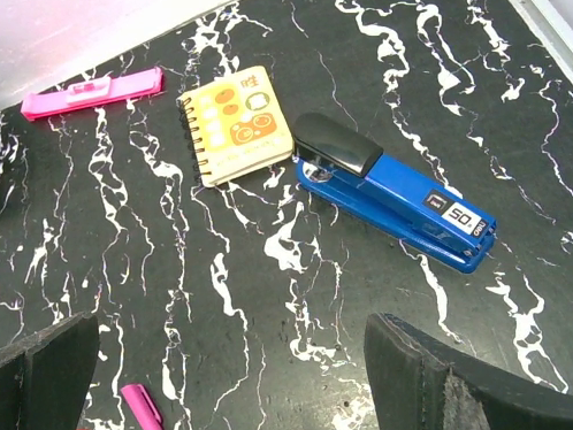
**Question:** In a horizontally flipped copy of this photo, which side of the purple cap at 135,394 would the blue stapler be on: right or left?
**Answer:** left

**Question:** Should a gripper that must stay clear of the purple cap at 135,394 avoid moving right from the blue stapler, as seen by the camera?
**Answer:** no

